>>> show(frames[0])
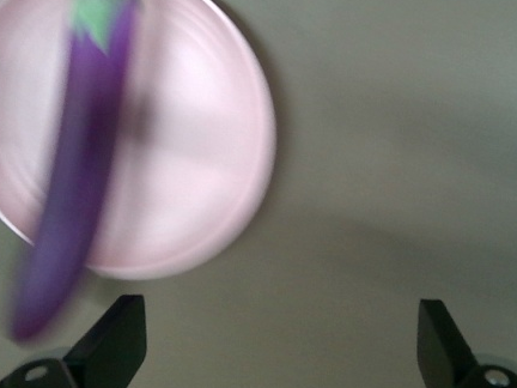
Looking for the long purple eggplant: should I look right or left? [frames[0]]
left
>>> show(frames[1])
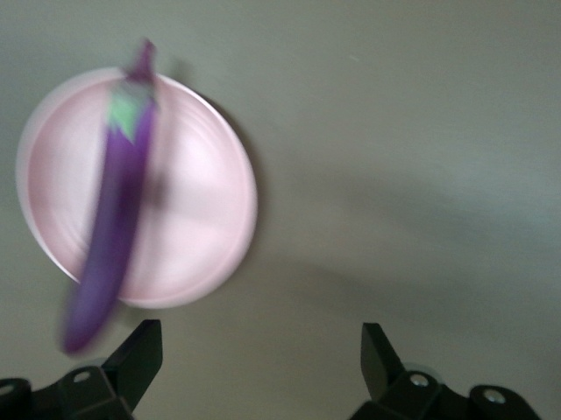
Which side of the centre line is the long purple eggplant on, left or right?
left
